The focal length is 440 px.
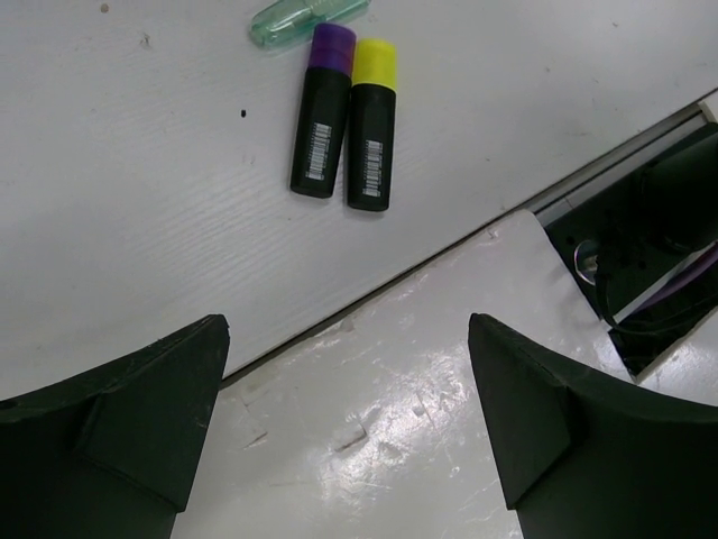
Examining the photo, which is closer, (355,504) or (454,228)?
(355,504)

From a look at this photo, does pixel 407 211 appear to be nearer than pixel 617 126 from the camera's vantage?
Yes

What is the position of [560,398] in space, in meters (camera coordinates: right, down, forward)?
(0.036, 0.022, 0.079)

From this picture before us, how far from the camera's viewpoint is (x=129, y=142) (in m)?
0.226

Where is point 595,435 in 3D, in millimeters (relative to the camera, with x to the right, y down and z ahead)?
(36, 25, 67)

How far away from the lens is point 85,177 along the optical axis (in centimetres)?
21.6

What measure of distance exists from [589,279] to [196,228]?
0.240 m

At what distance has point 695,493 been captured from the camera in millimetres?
52

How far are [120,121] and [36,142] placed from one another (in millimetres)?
40

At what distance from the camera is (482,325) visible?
0.430 ft

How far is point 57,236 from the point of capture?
0.680 feet

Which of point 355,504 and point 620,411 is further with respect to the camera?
point 355,504

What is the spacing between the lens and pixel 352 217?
25.1cm

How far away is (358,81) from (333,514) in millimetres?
234

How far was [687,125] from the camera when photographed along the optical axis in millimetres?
349

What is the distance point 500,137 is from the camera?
29.2cm

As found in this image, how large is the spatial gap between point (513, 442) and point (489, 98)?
256 mm
